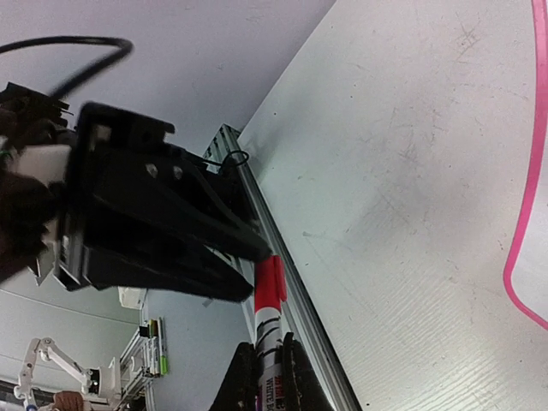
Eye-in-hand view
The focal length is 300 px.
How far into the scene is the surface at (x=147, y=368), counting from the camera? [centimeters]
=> 62.1 centimeters.
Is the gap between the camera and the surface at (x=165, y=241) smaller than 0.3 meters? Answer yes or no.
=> Yes.
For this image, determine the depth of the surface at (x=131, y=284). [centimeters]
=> 11.8 centimeters.
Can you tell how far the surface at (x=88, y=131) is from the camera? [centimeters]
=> 12.1 centimeters.
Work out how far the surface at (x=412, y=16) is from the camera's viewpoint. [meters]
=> 0.312 meters.
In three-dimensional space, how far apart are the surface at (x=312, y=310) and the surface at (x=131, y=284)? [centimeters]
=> 23.7 centimeters.
